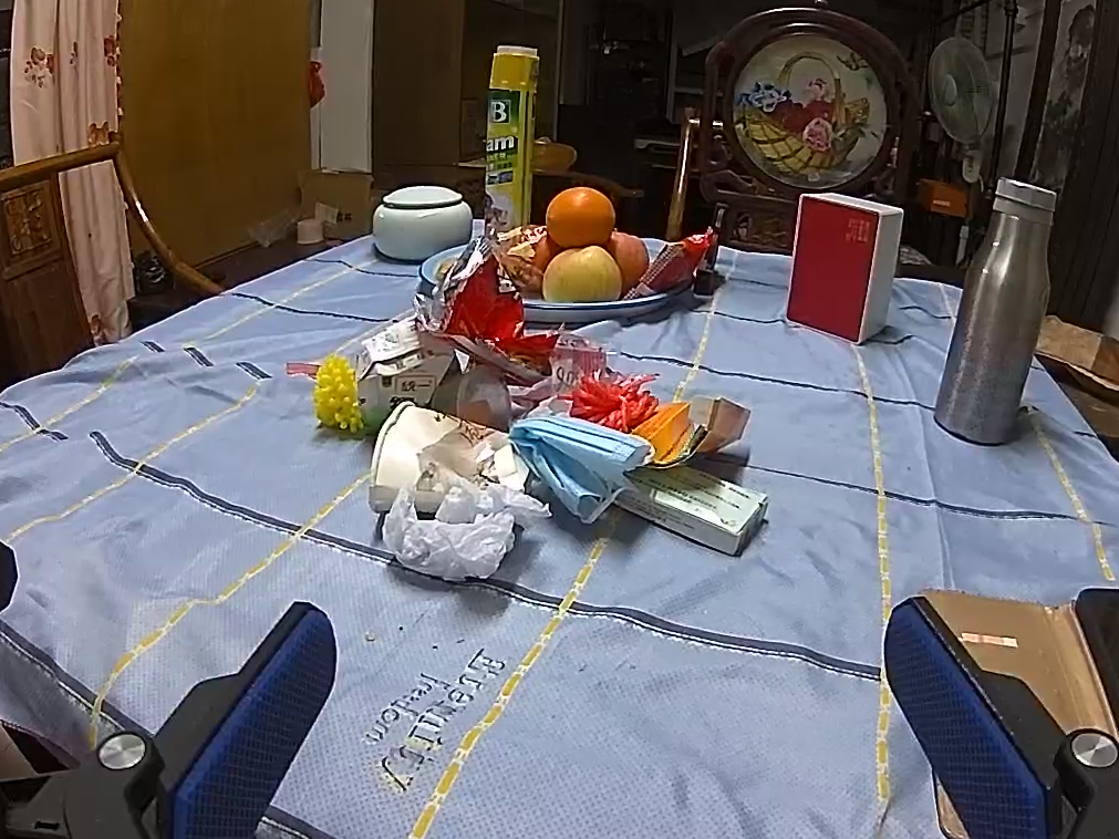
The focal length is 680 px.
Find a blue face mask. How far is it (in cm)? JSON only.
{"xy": [582, 464], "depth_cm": 35.6}
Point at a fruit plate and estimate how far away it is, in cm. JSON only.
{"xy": [612, 314], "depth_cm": 67.2}
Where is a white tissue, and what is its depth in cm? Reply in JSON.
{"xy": [472, 534], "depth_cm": 30.4}
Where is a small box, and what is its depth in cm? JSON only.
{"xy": [846, 239], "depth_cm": 65.6}
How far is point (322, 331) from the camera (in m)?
0.616
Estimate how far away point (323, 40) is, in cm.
235.0
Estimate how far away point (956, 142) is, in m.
2.396
